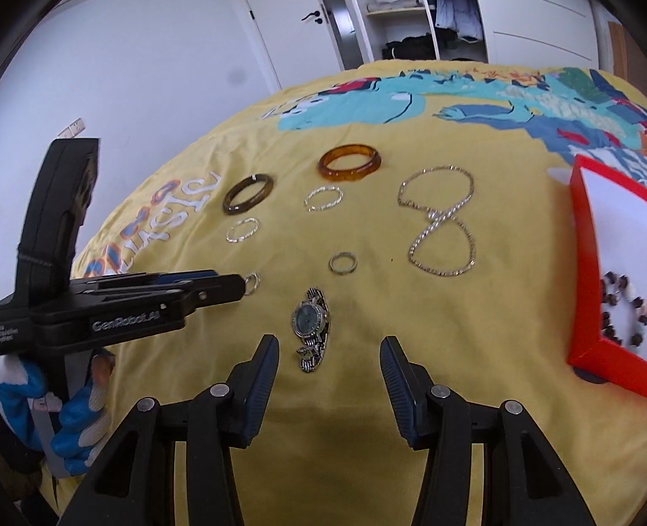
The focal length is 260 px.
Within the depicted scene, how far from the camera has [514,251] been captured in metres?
0.15

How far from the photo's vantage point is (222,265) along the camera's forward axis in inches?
9.24

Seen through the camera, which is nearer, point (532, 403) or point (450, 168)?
point (532, 403)

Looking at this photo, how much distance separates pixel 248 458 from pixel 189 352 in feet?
0.32

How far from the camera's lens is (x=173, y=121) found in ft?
4.42

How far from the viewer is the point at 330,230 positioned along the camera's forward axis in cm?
22.5

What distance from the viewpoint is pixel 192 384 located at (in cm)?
15.6

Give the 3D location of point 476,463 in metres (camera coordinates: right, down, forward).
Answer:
(0.073, 0.095, 0.078)

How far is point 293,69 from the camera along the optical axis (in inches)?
66.74

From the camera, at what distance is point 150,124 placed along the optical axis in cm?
119.9

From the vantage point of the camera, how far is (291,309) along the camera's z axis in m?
0.18

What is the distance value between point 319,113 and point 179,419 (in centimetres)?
55.9

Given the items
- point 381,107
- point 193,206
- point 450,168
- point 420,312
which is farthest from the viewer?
point 381,107

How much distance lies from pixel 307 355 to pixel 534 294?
6.01 inches

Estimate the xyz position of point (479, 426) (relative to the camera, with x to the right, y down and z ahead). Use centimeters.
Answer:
(5.0, 5.1, 5.8)

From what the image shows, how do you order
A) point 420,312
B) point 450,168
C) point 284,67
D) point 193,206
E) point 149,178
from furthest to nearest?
point 284,67, point 149,178, point 193,206, point 450,168, point 420,312

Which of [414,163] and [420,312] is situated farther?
[414,163]

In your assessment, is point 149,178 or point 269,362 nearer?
point 269,362

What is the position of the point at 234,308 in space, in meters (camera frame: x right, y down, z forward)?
(-0.071, 0.035, 0.194)

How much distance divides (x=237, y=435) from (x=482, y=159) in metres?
0.31

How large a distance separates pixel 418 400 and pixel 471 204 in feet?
0.60

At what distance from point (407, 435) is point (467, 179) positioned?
0.23 meters

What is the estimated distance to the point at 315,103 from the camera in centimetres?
56.6
